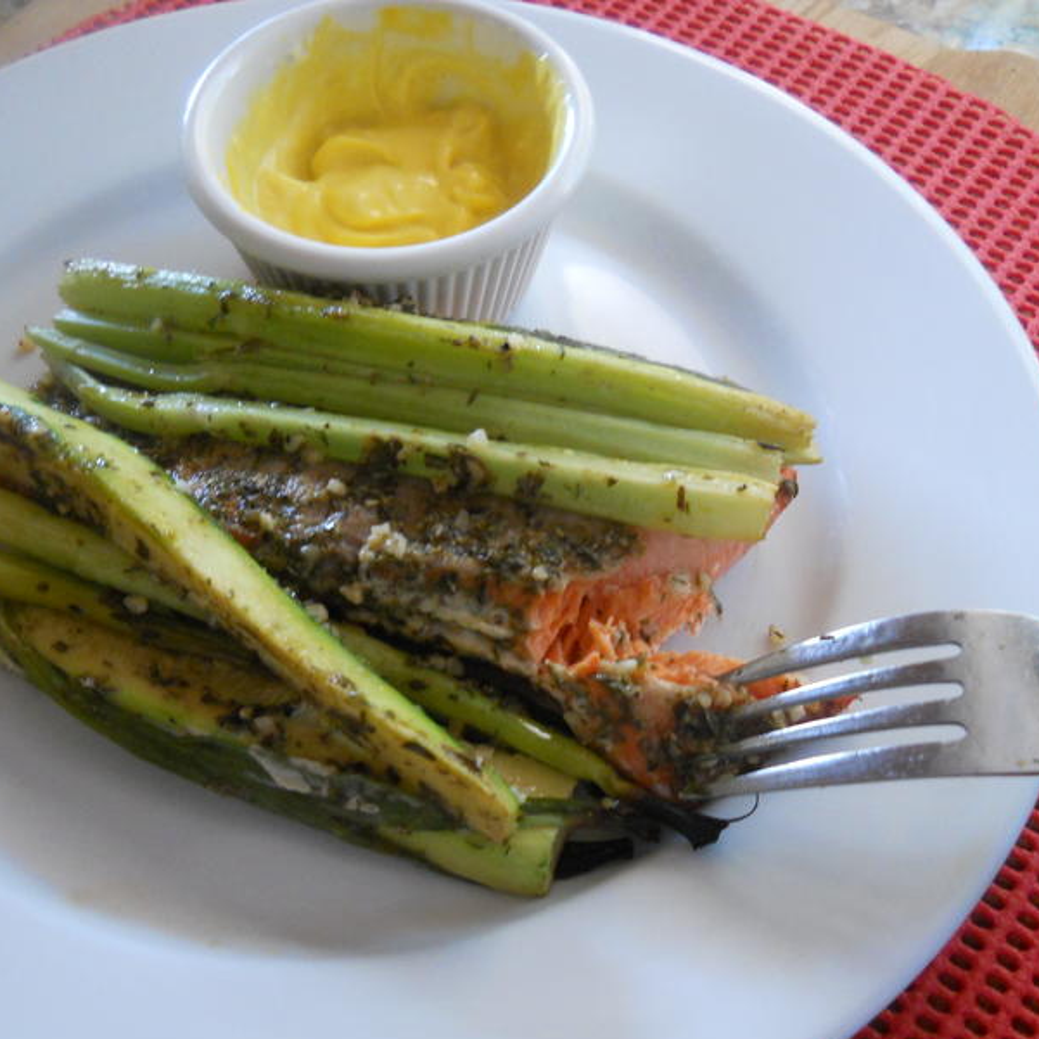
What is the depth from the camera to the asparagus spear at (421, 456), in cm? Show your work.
Edge pixels: (74, 397), (782, 511)
Physical span parallel to the image plane ≈ 12.8 cm
Span in the image = √((782 - 74)² + (511 - 397)²) = 717 px
Focal length ≈ 1660 px
Depth = focal length · physical span / span in the image = 1660 · 12.8 / 717 = 29.6 cm
